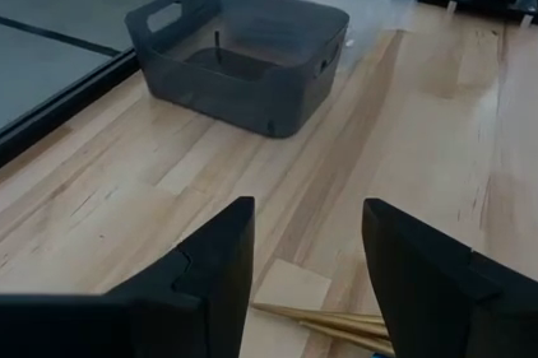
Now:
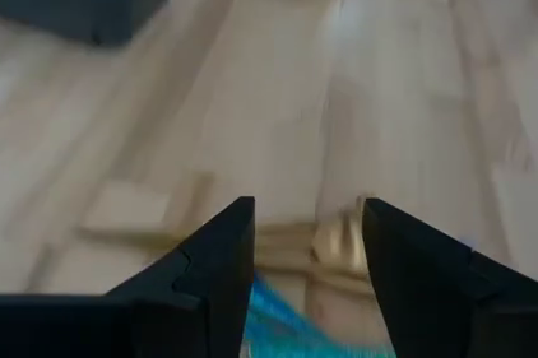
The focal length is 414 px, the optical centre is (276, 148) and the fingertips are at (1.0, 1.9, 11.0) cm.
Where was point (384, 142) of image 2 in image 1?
out of view
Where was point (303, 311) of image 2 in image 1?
out of view
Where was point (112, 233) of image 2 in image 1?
[277, 312]
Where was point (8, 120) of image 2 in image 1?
[196, 198]
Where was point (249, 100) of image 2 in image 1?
[404, 191]
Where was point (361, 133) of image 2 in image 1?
[527, 235]
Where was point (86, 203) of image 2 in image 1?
[256, 279]
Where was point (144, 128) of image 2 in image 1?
[308, 212]
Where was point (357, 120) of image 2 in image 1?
[522, 220]
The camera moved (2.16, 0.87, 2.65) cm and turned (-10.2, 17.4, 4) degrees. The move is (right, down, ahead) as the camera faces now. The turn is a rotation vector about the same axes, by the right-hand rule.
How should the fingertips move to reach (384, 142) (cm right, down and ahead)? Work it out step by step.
Match in image 1: out of view, so can't triangulate
Estimated depth: about 33.2 cm
Right of the camera = (x - centre x) * depth / focal length = (384 - 276) * 33.2 / 414 = 8.7 cm
Down from the camera = (y - centre y) * depth / focal length = (142 - 148) * 33.2 / 414 = -0.5 cm
Offset = (right, down, depth) - fingertips = (8.7, -0.5, 33.2) - (1.0, 1.9, 11.0) = (7.7, -2.4, 22.2) cm
If I closed now, would that point be between the fingertips? no
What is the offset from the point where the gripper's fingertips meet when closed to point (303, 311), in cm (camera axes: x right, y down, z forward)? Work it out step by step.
Match in image 1: out of view, so can't triangulate
Estimated depth: about 23.0 cm
Right of the camera = (x - centre x) * depth / focal length = (303 - 276) * 23.0 / 414 = 1.5 cm
Down from the camera = (y - centre y) * depth / focal length = (311 - 148) * 23.0 / 414 = 9.1 cm
Offset = (right, down, depth) - fingertips = (1.5, 9.1, 23.0) - (1.0, 1.9, 11.0) = (0.5, 7.2, 12.0) cm
If I closed now, would that point be between the fingertips? no
